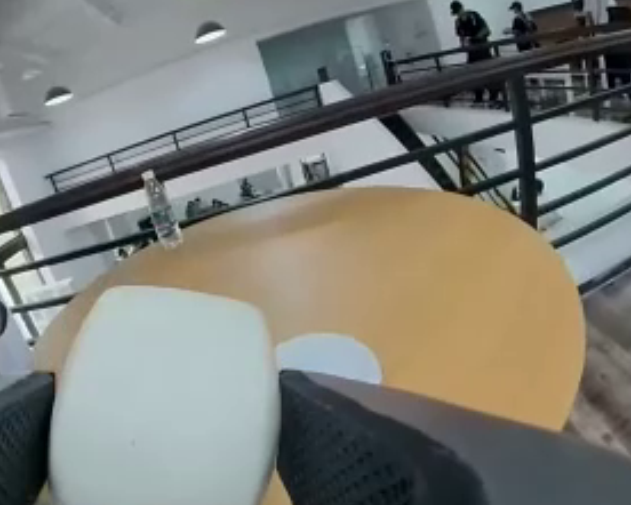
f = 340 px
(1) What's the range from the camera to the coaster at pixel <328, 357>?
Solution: 45.9 centimetres
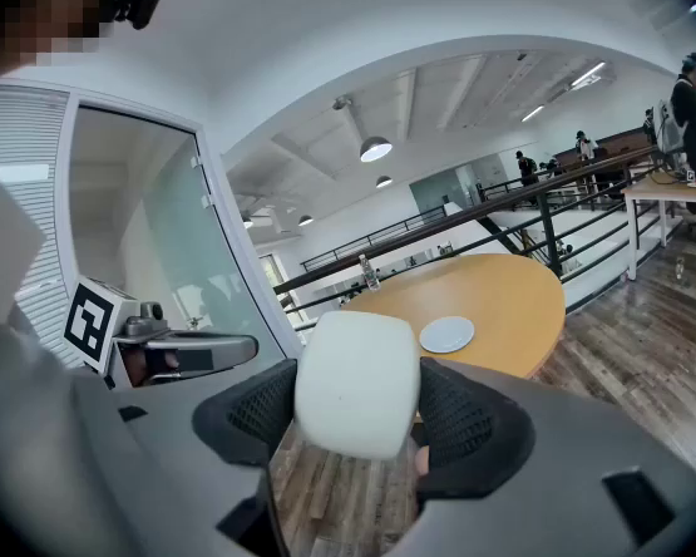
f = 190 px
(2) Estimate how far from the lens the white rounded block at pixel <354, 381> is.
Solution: 7.5 centimetres
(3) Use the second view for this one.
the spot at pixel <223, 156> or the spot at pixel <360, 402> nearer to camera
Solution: the spot at pixel <360, 402>
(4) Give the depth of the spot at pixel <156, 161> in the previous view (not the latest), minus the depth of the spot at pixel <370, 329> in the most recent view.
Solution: 88.8 centimetres
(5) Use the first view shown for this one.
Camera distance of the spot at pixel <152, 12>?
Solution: 461.8 centimetres
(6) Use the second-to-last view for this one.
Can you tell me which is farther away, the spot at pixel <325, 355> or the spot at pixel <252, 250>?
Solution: the spot at pixel <252, 250>
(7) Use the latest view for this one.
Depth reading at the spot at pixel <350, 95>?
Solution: 275.9 centimetres
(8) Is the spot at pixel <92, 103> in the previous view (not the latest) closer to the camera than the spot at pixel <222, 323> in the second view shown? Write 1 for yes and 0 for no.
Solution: 0
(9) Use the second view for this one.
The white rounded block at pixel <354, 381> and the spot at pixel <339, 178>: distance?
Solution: 699.5 centimetres
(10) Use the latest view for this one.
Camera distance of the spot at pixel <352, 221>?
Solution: 654.5 centimetres
